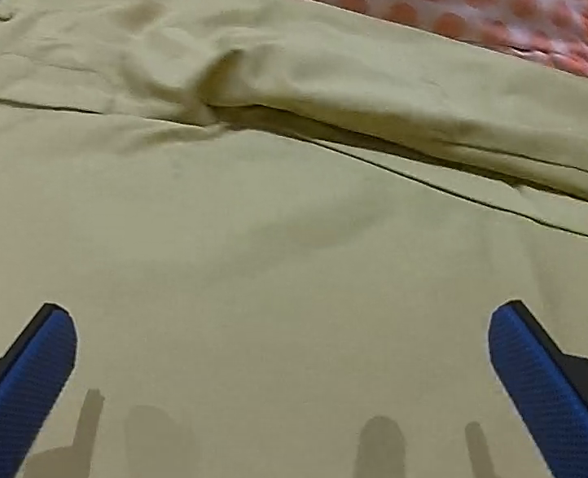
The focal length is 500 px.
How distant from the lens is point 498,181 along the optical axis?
0.24m

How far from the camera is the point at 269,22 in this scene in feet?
1.17

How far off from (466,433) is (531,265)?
0.294 ft

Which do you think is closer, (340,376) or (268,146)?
(340,376)

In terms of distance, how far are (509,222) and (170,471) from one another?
0.586 feet

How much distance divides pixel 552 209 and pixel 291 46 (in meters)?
0.16

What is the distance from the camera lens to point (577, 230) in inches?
8.73

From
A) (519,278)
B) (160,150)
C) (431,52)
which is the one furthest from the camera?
(431,52)

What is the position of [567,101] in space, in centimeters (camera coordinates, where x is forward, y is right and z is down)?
(29.0, 18.3, -8.6)

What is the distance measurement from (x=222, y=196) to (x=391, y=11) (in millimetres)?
292

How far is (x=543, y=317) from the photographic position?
177 millimetres

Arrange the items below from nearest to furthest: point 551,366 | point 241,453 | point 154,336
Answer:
point 551,366, point 241,453, point 154,336

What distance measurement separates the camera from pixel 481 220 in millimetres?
219

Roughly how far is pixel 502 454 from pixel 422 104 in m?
0.17

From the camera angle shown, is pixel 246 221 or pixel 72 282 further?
pixel 246 221

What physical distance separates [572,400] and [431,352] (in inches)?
3.46

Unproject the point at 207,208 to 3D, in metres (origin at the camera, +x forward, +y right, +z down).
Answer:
(0.201, -0.035, -0.012)

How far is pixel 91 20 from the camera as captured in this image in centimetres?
29.2

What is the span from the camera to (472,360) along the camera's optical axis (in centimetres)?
16.2

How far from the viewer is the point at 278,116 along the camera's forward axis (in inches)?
9.84

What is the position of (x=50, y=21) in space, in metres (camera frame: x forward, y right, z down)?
(0.287, -0.166, -0.143)

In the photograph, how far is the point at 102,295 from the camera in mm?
159

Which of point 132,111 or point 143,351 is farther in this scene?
point 132,111
